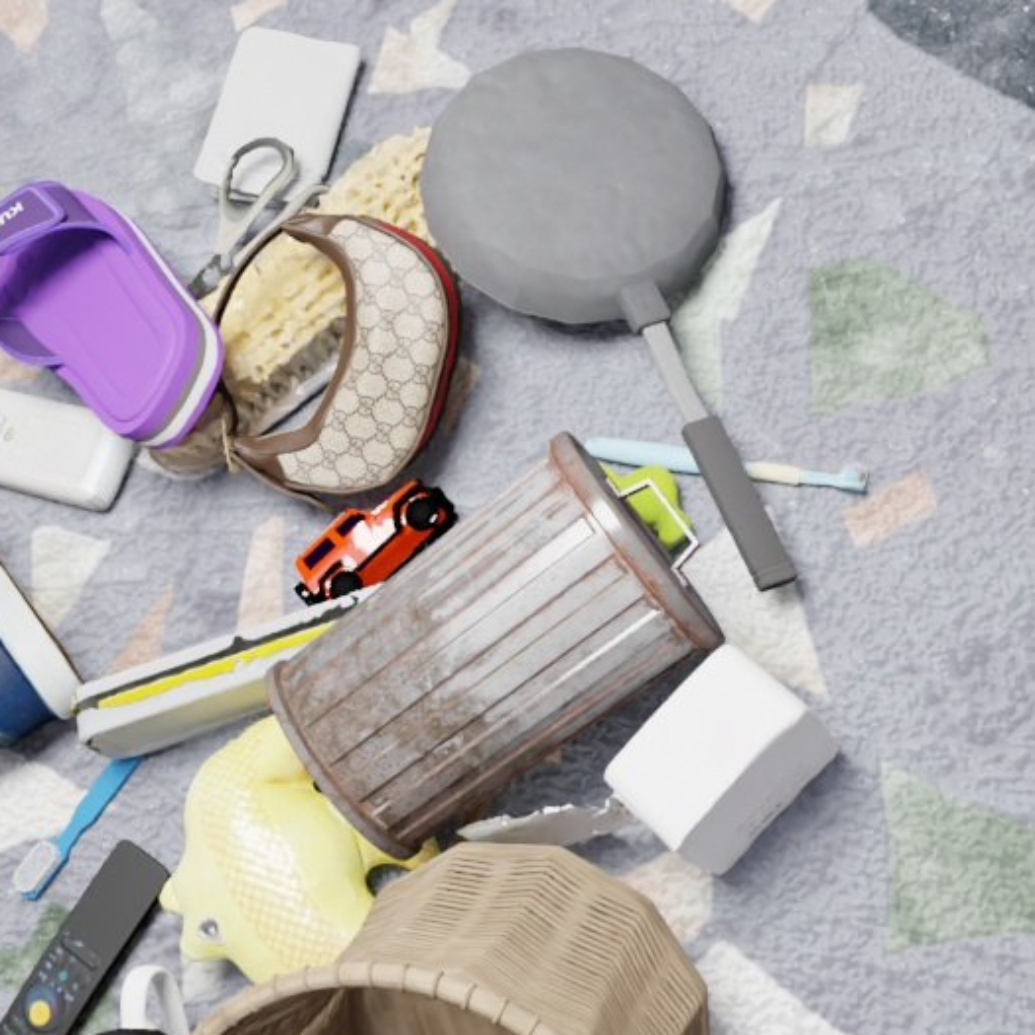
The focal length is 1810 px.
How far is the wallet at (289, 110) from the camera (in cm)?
115.5
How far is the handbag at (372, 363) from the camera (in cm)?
102.7
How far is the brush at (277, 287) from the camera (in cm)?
108.6
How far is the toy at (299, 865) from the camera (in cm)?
97.1
